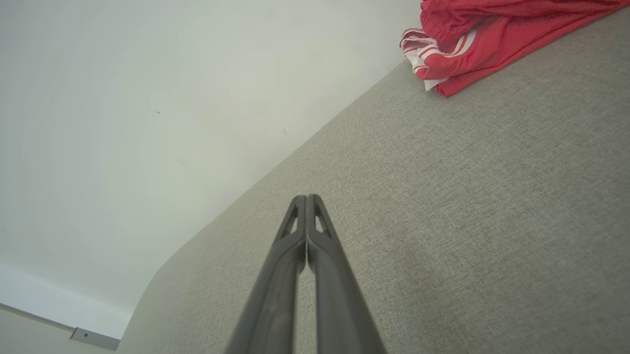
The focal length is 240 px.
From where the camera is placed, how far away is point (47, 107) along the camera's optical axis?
1.812 ft

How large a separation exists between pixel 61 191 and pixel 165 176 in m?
0.325

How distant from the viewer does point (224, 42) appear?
50.8cm

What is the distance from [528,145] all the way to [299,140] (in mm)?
508

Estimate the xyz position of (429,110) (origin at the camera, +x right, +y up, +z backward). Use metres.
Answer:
(0.134, 0.099, -0.278)

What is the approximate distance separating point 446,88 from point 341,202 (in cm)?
16.9

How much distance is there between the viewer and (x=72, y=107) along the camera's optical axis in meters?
0.557

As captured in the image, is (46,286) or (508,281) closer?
(508,281)

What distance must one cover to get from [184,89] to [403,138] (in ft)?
1.708

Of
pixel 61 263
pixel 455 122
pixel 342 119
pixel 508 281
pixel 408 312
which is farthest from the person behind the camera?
pixel 61 263

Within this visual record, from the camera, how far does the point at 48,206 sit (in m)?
0.698

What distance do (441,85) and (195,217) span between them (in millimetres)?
725

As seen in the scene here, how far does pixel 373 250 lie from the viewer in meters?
0.211

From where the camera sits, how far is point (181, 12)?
18.67 inches

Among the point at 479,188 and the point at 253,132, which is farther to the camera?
the point at 253,132

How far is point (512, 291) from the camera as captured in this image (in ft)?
0.438

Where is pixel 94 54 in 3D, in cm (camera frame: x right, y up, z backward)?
(-47.7, 30.8, -50.2)

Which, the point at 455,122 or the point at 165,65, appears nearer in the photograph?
the point at 455,122

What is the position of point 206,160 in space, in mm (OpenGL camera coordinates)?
(-290, 98, -648)

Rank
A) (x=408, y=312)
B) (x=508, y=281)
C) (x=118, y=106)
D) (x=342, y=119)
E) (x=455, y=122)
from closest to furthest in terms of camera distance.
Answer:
1. (x=508, y=281)
2. (x=408, y=312)
3. (x=455, y=122)
4. (x=342, y=119)
5. (x=118, y=106)

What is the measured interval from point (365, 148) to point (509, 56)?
0.558 feet

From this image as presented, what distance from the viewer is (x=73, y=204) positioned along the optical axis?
2.295 feet

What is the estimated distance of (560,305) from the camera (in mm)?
117
